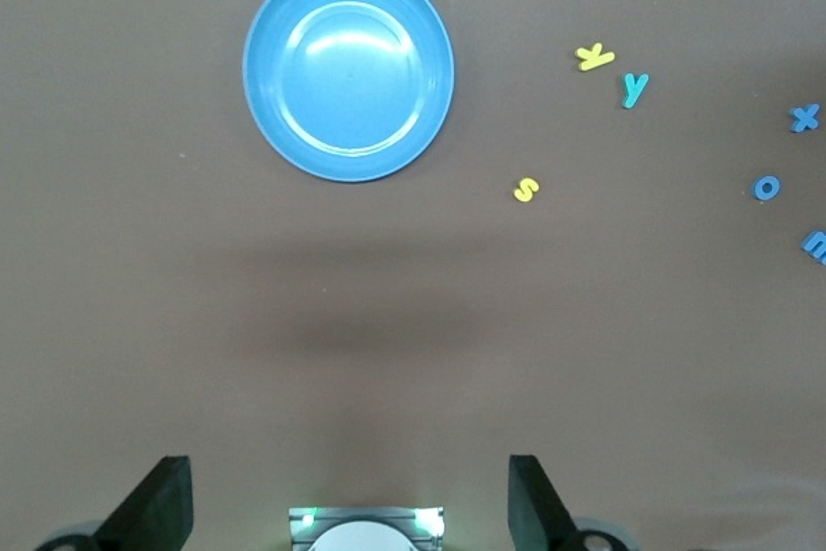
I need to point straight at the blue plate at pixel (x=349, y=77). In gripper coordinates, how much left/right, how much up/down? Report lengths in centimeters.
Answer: 2.6 to the left, then 21.1 up
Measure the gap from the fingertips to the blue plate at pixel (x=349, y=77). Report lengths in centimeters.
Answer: 43.2
